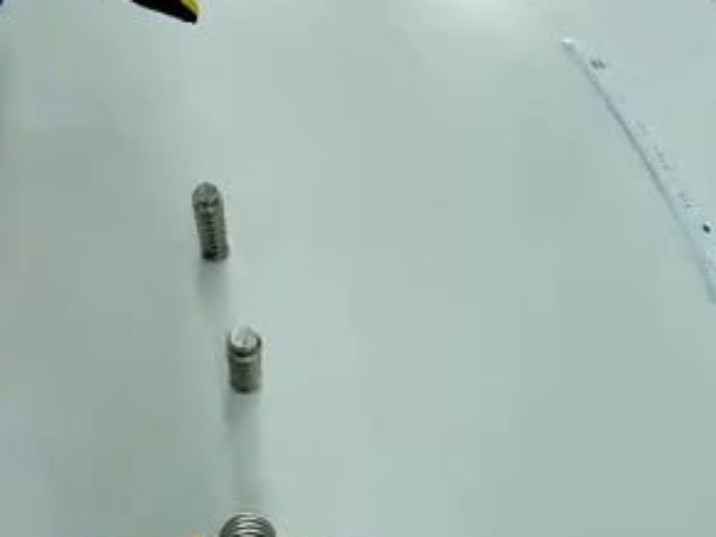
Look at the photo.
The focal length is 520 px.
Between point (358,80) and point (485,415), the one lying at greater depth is point (358,80).
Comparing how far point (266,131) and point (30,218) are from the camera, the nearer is point (30,218).
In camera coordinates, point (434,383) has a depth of 0.28 meters.
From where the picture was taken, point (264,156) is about 0.34 meters away.
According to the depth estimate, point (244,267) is 0.29 meters from the camera.
